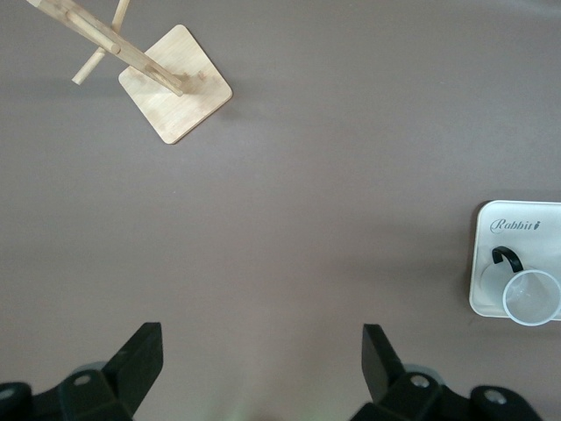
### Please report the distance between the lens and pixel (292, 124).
0.631 m.

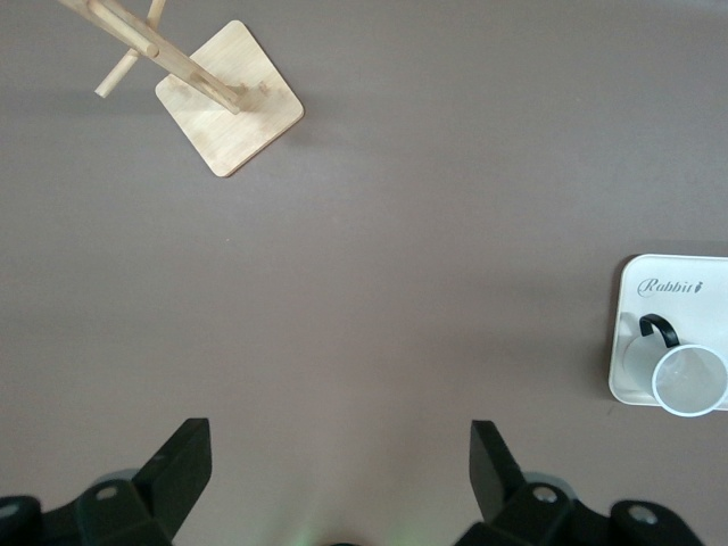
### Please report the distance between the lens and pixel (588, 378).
0.649 m.

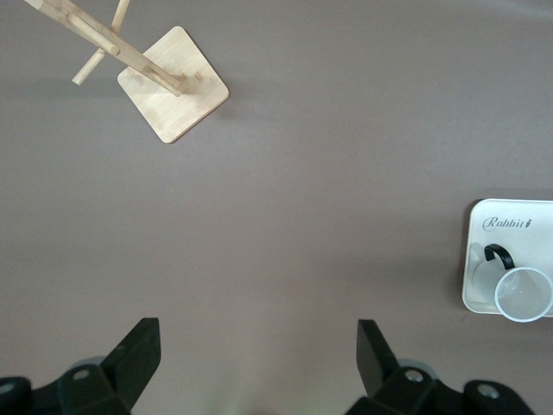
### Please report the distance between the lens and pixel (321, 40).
0.612 m.

